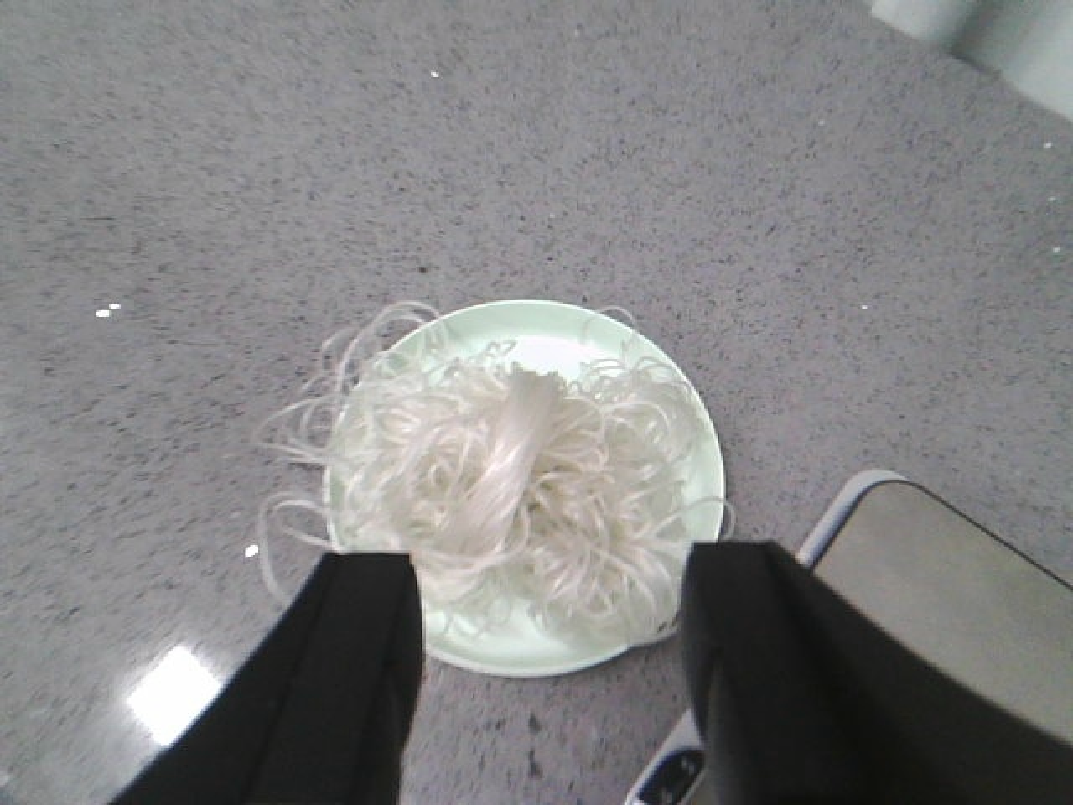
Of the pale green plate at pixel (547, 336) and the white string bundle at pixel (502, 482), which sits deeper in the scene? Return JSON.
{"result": "pale green plate"}
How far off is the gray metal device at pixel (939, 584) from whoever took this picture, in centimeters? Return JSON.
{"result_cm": 34.4}
